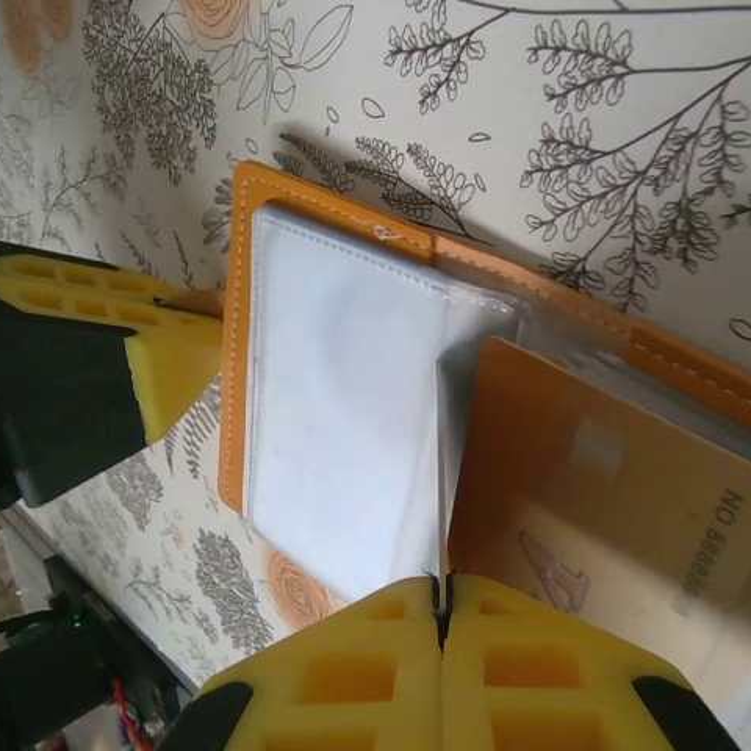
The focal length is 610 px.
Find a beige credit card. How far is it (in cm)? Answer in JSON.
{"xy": [596, 507], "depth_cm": 10.3}
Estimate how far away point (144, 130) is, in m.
0.198
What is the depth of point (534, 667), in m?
0.071
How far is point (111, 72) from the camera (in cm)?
20.3
